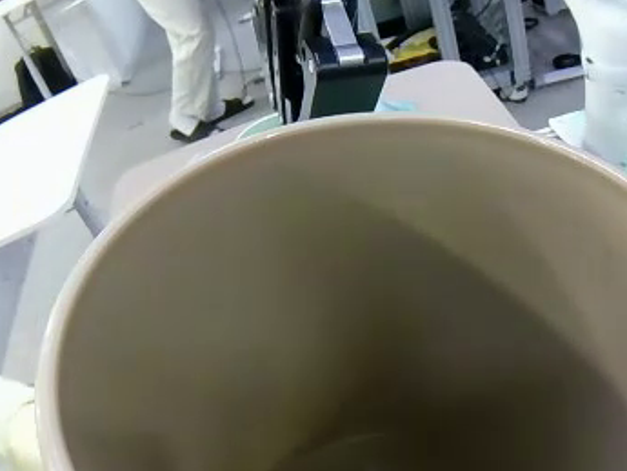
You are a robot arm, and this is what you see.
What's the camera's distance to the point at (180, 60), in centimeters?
276.7cm
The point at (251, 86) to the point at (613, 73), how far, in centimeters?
260.7cm
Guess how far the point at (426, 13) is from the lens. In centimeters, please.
278.9cm
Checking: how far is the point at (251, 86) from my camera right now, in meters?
3.289m
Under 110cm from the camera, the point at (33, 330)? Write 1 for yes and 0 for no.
0
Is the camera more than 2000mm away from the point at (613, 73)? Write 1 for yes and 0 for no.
0
